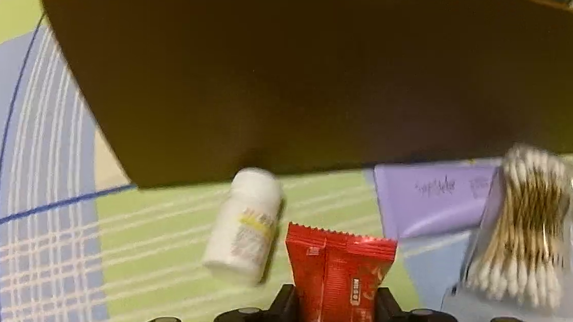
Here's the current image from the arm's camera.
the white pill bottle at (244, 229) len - 51 mm
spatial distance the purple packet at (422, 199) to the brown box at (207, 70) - 129 mm
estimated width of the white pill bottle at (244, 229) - 26 mm
